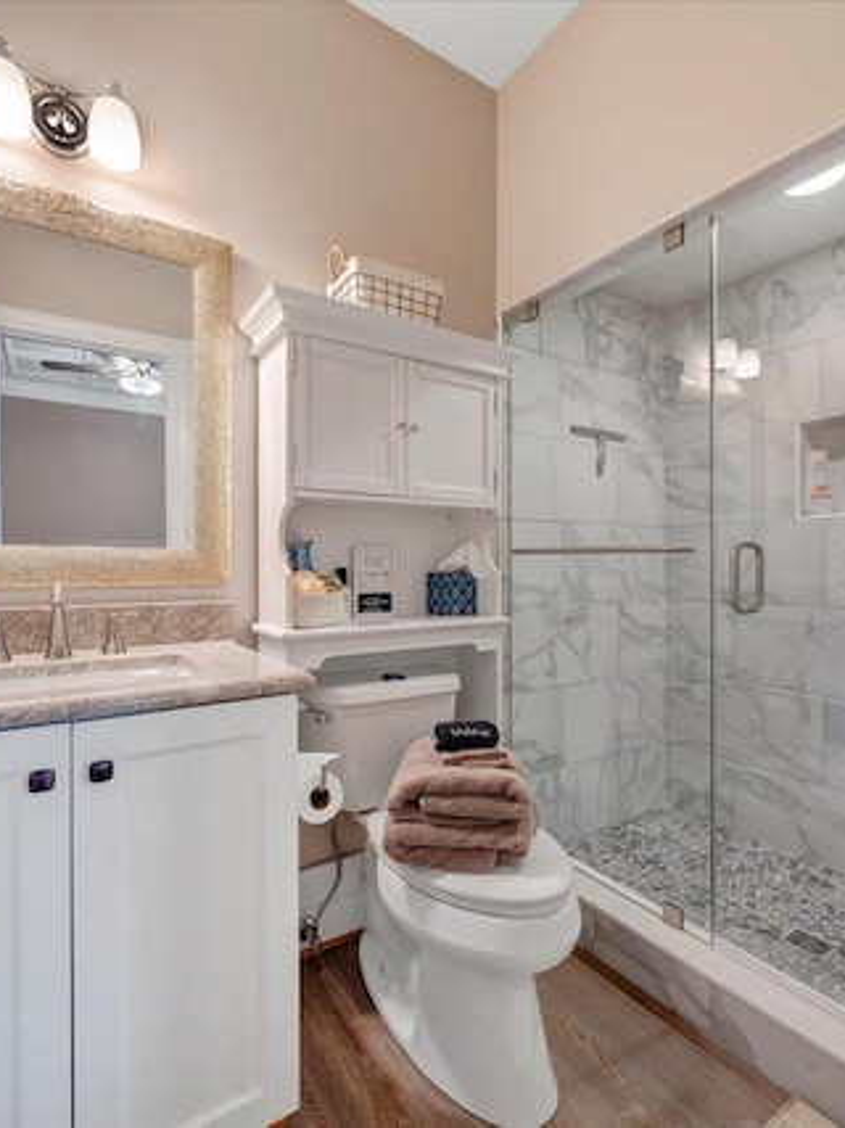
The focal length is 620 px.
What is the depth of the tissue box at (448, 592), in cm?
196.9
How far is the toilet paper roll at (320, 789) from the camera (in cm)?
147.2
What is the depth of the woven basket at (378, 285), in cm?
175.9
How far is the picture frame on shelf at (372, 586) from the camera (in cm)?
189.0
